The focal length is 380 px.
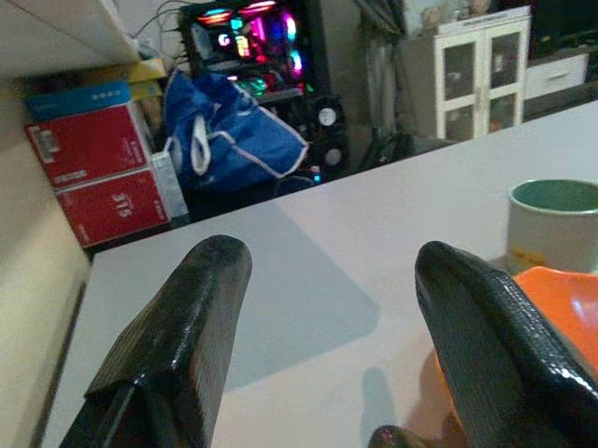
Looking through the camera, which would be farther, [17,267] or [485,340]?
[17,267]

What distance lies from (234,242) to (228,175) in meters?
0.671

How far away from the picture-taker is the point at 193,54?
3.554ft

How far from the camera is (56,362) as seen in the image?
0.397 meters

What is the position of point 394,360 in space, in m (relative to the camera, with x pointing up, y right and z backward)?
(-0.107, 0.071, -0.295)

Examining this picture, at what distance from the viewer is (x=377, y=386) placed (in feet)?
0.907

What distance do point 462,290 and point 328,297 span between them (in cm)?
31.6

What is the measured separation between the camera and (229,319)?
8.4 cm

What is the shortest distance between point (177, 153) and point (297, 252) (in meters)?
0.351

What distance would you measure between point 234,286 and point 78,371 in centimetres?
34.0

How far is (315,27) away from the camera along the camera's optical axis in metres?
1.106

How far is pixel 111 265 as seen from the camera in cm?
53.3

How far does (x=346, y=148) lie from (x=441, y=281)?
0.979 metres

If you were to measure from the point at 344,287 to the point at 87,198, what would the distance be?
45.6 cm

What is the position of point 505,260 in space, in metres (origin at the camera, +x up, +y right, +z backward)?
(-0.038, 0.203, -0.382)

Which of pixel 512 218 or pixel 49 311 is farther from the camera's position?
pixel 49 311

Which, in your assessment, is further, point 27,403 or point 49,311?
point 49,311

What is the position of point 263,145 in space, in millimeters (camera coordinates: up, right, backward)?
(158, -80, -774)

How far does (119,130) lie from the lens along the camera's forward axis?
0.602 metres

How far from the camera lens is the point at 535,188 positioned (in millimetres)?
362

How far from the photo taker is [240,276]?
95 mm

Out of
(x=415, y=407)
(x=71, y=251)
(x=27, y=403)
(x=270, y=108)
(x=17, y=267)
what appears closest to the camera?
(x=415, y=407)

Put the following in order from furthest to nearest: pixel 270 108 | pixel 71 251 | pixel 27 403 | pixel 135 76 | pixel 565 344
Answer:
pixel 270 108, pixel 135 76, pixel 71 251, pixel 27 403, pixel 565 344
